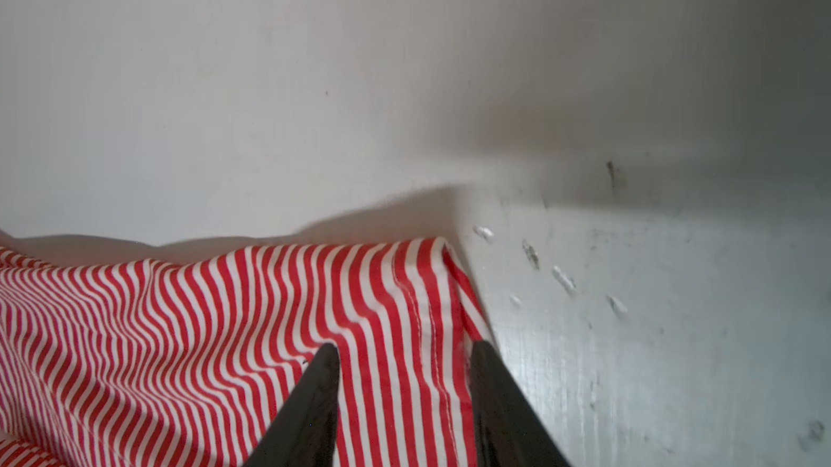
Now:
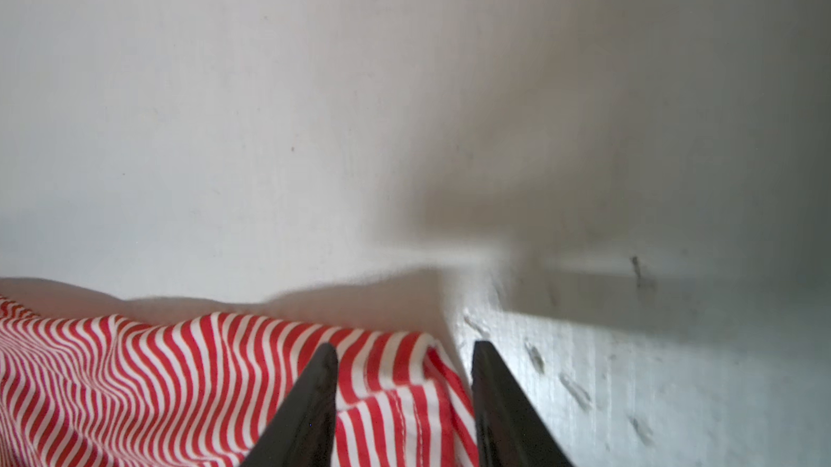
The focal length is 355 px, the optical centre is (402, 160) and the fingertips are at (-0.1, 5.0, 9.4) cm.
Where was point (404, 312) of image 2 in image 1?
[422, 226]
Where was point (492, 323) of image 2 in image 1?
[496, 230]
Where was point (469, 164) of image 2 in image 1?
[479, 96]
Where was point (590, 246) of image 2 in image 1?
[575, 156]
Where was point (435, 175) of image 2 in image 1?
[450, 108]
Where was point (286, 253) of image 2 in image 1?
[317, 186]
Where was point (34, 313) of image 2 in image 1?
[62, 267]
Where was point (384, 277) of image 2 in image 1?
[404, 199]
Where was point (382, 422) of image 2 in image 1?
[400, 326]
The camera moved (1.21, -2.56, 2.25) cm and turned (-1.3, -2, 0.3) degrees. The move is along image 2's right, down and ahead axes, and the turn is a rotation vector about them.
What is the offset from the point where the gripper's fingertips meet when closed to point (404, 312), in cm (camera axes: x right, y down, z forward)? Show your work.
In image 1: (422, 226)
Lens distortion: small
Without the rotation = (422, 226) rotated by (1.3, 2, -0.3) degrees = (435, 218)
Disparity in y = 218 - 312 = -94 px
Pixels from centre = 218 - 160 = 58 px
Depth = (focal length * move down - pixels from centre * move ahead) / disparity = (355 * (-2.56) - 58 * 2.25) / (-94) = (-908.8 - 130.5) / (-94) = -1039.3 / (-94) = 11.1 cm
Right of the camera ≈ 0.1 cm
Down from the camera ≈ 4.5 cm
Offset = (right, down, depth) - fingertips = (0.1, 4.5, 11.1) - (-0.1, 5.0, 9.4) = (0.2, -0.5, 1.7) cm
Would closing now pinch that exact spot? no
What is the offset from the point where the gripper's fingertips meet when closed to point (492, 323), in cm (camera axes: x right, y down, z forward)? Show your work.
In image 1: (496, 230)
Lens distortion: small
Without the rotation = (496, 230) rotated by (1.3, 2, -0.3) degrees = (509, 222)
Disparity in y = 222 - 323 = -101 px
Pixels from centre = 222 - 160 = 62 px
Depth = (focal length * move down - pixels from centre * move ahead) / disparity = (355 * (-2.56) - 62 * 2.25) / (-101) = (-908.8 - 139.5) / (-101) = -1048.3 / (-101) = 10.4 cm
Right of the camera ≈ 2.6 cm
Down from the camera ≈ 4.5 cm
Offset = (right, down, depth) - fingertips = (2.6, 4.5, 10.4) - (-0.1, 5.0, 9.4) = (2.7, -0.5, 1.0) cm
Would closing now pinch that exact spot? maybe
